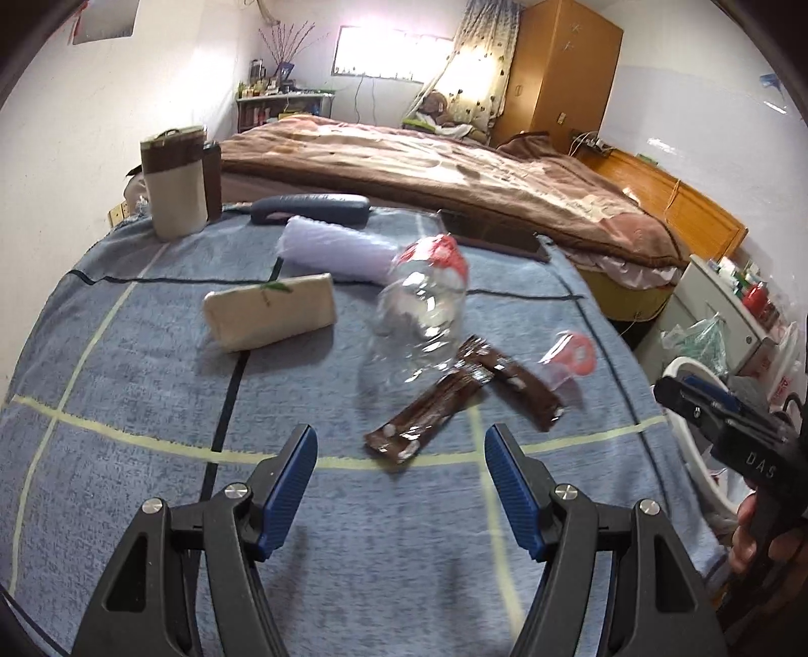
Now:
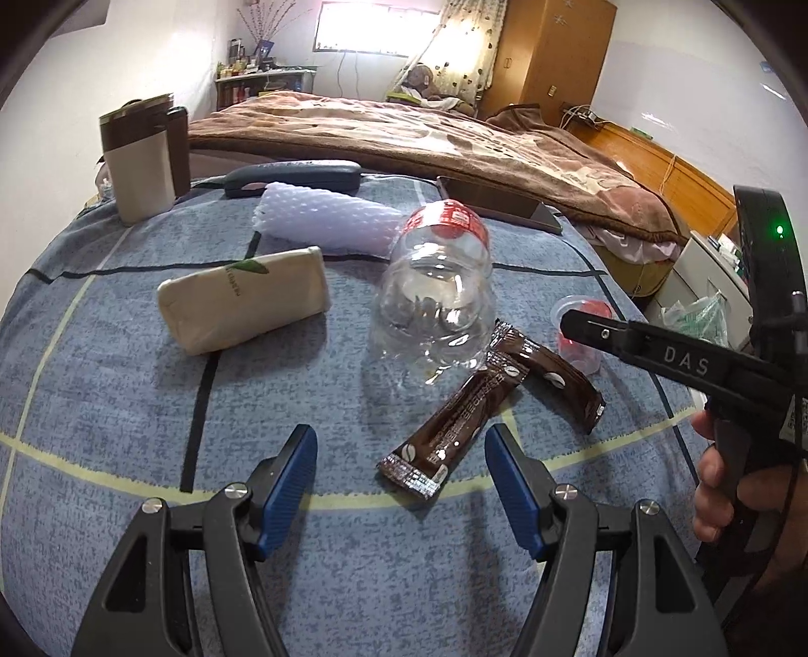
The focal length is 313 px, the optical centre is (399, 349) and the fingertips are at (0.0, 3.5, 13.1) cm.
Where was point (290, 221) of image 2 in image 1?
[308, 250]
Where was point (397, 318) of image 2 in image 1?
[387, 330]
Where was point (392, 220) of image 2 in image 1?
[390, 253]
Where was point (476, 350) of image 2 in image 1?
[447, 357]
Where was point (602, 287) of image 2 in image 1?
[578, 310]
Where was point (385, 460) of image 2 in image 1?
[371, 434]
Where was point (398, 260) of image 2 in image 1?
[390, 285]
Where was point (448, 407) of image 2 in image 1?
[422, 399]
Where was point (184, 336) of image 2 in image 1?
[223, 337]
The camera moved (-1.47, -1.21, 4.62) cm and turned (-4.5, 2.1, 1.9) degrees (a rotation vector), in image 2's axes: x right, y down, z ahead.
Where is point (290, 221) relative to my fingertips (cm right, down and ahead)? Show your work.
Match in image 1: (308, 250)
Lens distortion: too large to triangulate
Estimated depth ≈ 20.1 cm
Right of the camera ≈ -7.8 cm
Down from the camera ≈ -9.2 cm
From the fingertips = (right, down, depth) - fingertips = (-7.8, -9.2, 20.1) - (0.0, 3.5, 13.1) = (-7.8, -12.7, 7.0) cm
Between the fingers? no
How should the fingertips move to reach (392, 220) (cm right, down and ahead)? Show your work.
Match in image 1: (390, 253)
Lens distortion: small
Without the rotation = (390, 253) rotated by (4.5, -2.1, -1.9) degrees = (374, 226)
Disparity in x = 374 - 392 = -18 px
Pixels from centre = 374 - 399 = -25 px
Depth = (focal length × move right - pixels from centre × move ahead) / disparity = (313 × (-1.47) - (-25) × 4.62) / (-18) = (-460.11 - (-115.5)) / (-18) = -344.61 / (-18) = 19.1 cm
Right of the camera ≈ -0.4 cm
Down from the camera ≈ -8.4 cm
From the fingertips = (right, down, depth) - fingertips = (-0.4, -8.4, 19.1) - (0.0, 3.5, 13.1) = (-0.4, -11.9, 6.0) cm
Between the fingers? no
